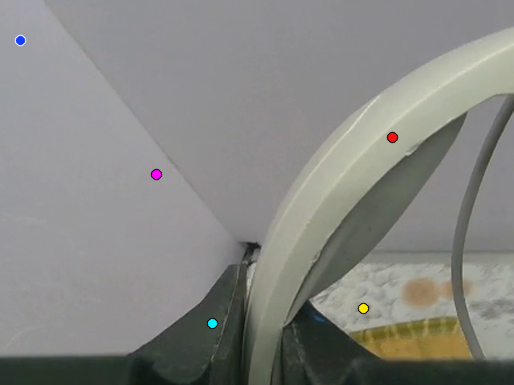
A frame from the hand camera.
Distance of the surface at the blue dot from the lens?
422 millimeters
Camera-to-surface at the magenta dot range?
560 millimeters
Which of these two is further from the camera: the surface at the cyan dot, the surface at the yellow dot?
the surface at the yellow dot
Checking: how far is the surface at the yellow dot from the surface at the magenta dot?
296 millimeters
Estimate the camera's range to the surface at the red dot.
91 millimeters
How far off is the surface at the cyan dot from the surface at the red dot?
53 millimeters
